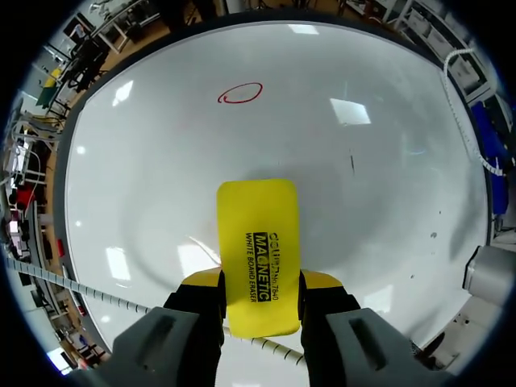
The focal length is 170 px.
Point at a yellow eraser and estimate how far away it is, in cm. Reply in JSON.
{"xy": [256, 210], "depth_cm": 9.2}
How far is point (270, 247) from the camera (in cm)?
9.0
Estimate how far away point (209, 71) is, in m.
0.145
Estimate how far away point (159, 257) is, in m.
0.132
